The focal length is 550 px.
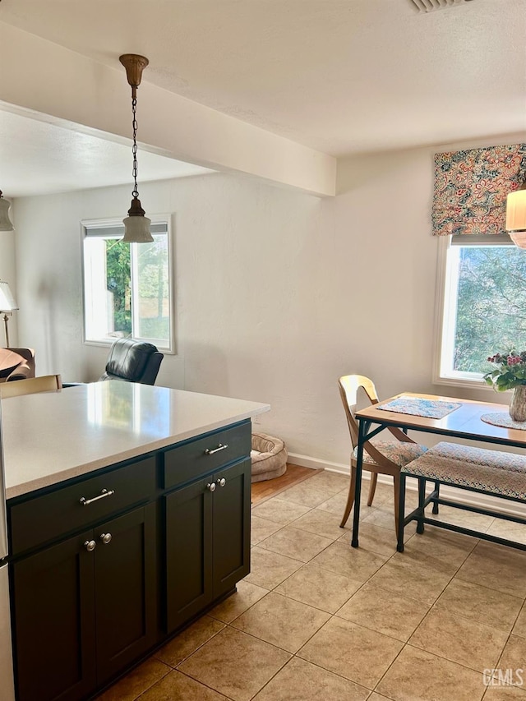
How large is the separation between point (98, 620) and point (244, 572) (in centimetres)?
88

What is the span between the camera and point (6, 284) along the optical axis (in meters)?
5.89

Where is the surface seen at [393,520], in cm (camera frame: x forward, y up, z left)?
(336, -104, -80)

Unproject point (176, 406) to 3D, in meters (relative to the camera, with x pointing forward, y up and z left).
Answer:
(2.45, -0.25, 0.39)

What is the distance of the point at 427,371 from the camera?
380 centimetres

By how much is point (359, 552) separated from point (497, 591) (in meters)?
0.69

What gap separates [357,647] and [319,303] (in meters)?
2.60

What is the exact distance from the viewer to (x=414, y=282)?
12.5 ft

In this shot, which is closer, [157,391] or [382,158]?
[157,391]

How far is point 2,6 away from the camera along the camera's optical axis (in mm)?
1887

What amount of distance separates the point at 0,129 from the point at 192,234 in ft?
5.79

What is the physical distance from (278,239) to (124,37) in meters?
2.40

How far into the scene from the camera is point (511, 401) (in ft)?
9.68

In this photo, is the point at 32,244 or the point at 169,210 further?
the point at 32,244

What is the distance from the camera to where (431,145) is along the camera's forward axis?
11.9 ft

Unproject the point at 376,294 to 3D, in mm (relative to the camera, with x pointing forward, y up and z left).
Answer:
(3975, 406, -828)

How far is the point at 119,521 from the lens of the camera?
1.83m

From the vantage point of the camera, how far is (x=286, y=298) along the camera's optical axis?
441 cm

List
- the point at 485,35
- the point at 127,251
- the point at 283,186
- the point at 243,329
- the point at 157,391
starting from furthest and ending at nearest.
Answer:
the point at 127,251 > the point at 243,329 > the point at 283,186 > the point at 157,391 > the point at 485,35

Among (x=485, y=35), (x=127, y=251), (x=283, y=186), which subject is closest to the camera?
(x=485, y=35)

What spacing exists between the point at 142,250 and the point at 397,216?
8.72 feet

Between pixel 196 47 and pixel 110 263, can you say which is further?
pixel 110 263

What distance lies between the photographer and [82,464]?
1.67 m
